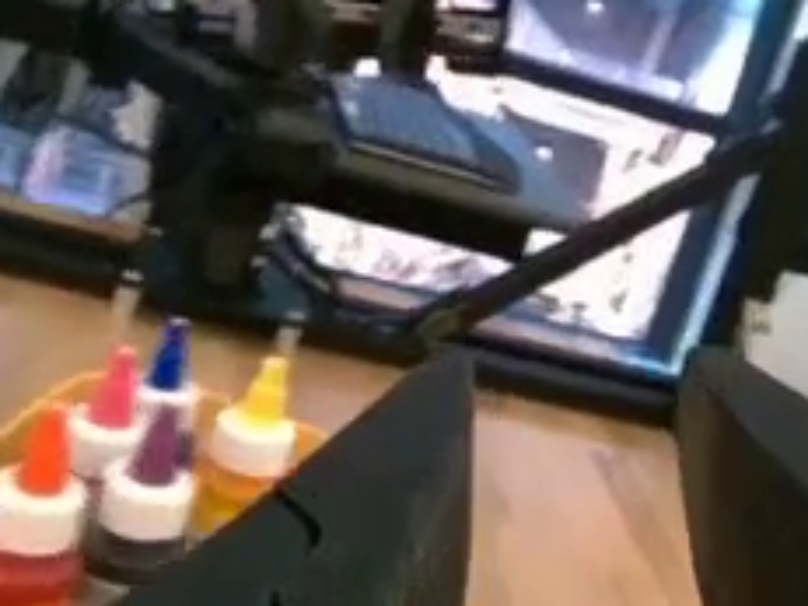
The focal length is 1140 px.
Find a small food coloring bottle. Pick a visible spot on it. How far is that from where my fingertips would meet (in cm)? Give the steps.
Where the fingertips would meet: at (580, 391), depth ≈ 11.0 cm
Small food coloring bottle: at (141, 513), depth ≈ 33.8 cm
Forward = object depth - fingertip depth = 33.8 - 11.0 = 22.8 cm
Right of the fingertips ≈ -11.0 cm
Down from the fingertips ≈ 7.6 cm
Straight-line distance = sqrt(forward^2 + right^2 + down^2) = sqrt(22.8^2 + (-11.0)^2 + 7.6^2) = 26.4 cm
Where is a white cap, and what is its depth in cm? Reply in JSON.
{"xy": [26, 520], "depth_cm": 31.6}
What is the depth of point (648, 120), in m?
3.523
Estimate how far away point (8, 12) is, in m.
1.045
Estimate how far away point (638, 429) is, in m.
0.828
